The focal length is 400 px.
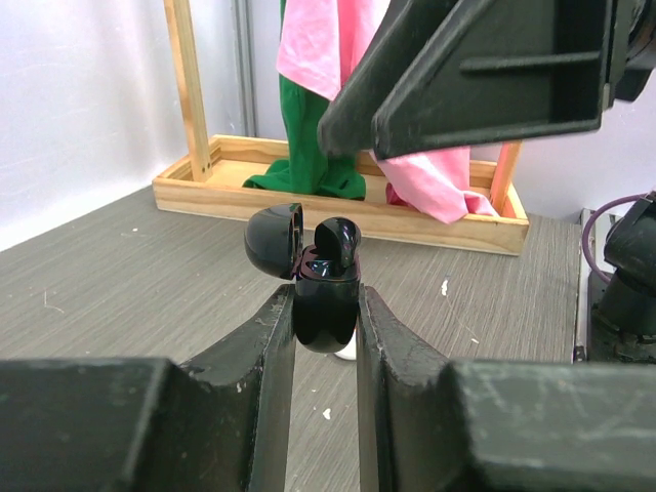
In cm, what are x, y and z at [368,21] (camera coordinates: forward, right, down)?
(42.7, 4.3, -24.2)

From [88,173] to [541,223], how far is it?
0.750m

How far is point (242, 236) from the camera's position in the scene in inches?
23.53

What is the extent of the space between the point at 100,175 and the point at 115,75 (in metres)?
0.167

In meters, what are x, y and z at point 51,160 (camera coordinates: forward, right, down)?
(0.601, -0.418, -0.132)

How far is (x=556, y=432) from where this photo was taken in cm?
3.1

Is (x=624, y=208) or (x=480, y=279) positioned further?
(x=624, y=208)

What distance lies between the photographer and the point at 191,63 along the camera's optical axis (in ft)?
2.072

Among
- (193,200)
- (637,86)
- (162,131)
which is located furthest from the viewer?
(162,131)

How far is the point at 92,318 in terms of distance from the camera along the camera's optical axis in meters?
0.445

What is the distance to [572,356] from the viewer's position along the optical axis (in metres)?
0.423

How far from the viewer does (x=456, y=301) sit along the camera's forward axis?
48.9cm

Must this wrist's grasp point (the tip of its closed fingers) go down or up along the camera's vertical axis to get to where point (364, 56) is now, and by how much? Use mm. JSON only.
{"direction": "up", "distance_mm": 89}

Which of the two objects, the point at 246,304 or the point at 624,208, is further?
the point at 624,208

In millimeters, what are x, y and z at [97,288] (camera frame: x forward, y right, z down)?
(489, -282, 50)

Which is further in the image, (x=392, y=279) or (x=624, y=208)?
(x=624, y=208)

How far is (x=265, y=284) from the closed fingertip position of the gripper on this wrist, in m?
0.365

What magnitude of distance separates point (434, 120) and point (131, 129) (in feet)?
2.348

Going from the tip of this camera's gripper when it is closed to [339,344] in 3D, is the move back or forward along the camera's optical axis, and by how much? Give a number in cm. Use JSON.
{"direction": "back", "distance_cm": 2.1}

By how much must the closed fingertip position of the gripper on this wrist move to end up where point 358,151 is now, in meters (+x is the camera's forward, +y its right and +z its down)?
(0.003, 0.014, -0.053)

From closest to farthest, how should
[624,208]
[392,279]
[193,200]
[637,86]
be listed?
[637,86] → [392,279] → [193,200] → [624,208]

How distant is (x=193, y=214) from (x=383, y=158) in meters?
0.577

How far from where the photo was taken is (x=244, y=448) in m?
0.063

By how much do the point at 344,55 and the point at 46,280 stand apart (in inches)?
17.81

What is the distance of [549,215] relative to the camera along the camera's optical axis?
2.409 feet

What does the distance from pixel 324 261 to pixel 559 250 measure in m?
0.580

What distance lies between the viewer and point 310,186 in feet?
1.972
